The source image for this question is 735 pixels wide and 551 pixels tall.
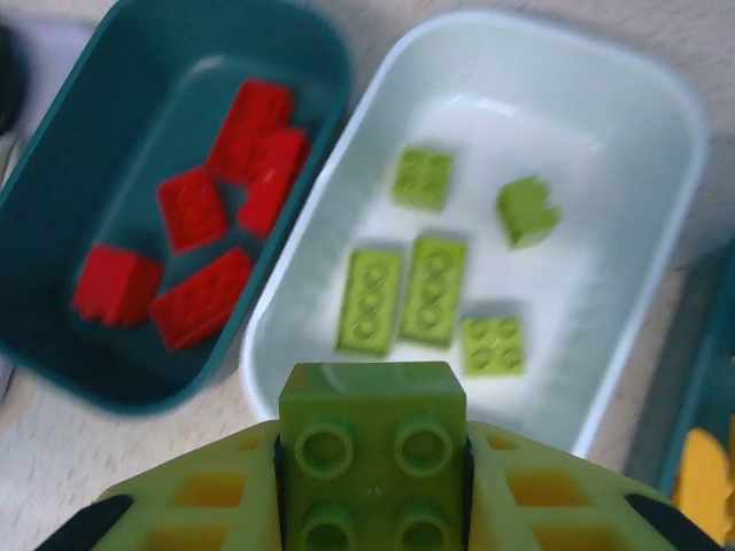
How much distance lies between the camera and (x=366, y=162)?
259 mm

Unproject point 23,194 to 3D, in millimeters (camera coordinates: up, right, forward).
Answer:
(50, -202, 260)

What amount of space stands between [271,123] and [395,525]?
0.864 feet

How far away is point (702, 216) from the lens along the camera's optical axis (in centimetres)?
26.4

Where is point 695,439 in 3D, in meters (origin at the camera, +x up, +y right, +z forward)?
(-0.077, 0.157, 0.214)

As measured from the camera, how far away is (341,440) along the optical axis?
0.07m

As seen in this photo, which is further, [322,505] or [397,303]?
[397,303]

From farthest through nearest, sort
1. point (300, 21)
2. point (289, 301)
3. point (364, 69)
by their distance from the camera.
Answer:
1. point (364, 69)
2. point (300, 21)
3. point (289, 301)

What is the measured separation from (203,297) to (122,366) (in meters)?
0.07

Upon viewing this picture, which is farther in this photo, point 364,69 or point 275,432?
point 364,69

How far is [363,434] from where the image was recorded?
0.248 ft

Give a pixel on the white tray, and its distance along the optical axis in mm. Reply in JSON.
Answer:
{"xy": [597, 126], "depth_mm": 260}

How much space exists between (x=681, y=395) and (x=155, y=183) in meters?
0.34

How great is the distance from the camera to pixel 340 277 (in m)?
0.28

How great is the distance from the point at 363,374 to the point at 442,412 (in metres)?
0.02

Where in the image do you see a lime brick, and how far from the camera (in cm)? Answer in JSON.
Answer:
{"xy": [373, 424], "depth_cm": 7.5}

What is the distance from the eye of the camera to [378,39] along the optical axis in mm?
316

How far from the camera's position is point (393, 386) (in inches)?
3.14

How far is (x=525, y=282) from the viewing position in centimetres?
26.7
